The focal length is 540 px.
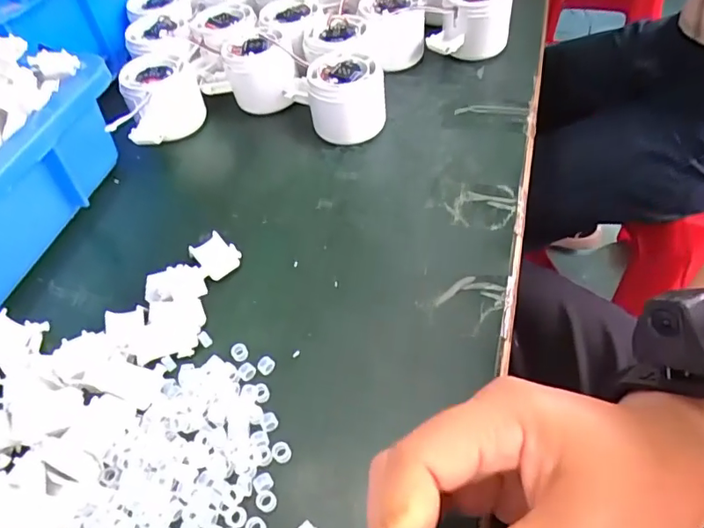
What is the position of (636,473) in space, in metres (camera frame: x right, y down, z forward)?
(0.092, 0.068, 0.173)

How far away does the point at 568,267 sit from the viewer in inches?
50.31

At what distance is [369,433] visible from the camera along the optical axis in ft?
0.922

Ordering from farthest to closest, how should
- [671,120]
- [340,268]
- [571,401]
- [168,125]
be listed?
[671,120]
[168,125]
[340,268]
[571,401]

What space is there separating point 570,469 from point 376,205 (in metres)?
0.241

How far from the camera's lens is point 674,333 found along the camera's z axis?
0.662ft

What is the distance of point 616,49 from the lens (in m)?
0.873

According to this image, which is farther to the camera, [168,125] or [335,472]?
[168,125]

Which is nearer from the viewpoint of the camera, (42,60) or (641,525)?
(641,525)

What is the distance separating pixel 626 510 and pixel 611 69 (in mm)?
825

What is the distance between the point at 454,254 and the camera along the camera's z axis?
1.124 ft

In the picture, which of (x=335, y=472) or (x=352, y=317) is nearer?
(x=335, y=472)

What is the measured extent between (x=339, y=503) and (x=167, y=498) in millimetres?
82

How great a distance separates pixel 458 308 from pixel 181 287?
0.170 m

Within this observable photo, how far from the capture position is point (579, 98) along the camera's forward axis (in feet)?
2.665

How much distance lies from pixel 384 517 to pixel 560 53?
36.26 inches

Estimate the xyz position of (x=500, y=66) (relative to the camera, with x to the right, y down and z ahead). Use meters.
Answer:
(0.139, -0.186, 0.504)

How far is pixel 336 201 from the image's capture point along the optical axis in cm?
38.5

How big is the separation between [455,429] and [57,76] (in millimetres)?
348

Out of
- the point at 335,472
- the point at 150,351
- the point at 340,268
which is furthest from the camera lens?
the point at 340,268

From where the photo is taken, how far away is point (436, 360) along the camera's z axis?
0.991ft

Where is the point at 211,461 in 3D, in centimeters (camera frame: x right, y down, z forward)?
(-6.9, 9.7, 26.5)

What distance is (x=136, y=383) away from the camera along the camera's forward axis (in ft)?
0.972
